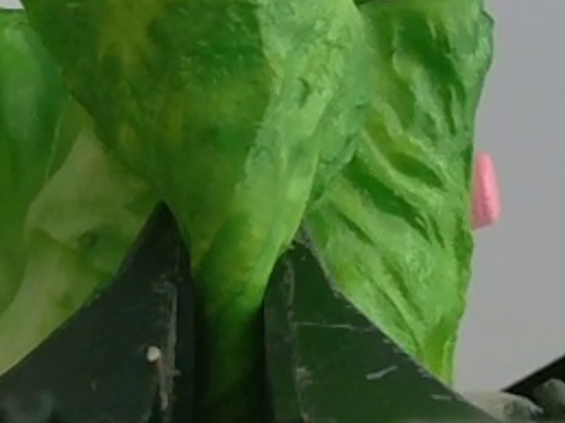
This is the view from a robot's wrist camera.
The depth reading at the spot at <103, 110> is 5 inches.
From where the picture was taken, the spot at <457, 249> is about 6 inches away.
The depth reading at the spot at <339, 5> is 5 inches.
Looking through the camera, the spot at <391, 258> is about 6 inches away.
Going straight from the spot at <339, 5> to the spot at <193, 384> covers 2 inches.
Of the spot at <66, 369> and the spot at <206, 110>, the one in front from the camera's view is the spot at <66, 369>.
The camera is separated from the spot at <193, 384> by 4 inches.
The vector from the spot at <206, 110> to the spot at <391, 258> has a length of 2 inches.
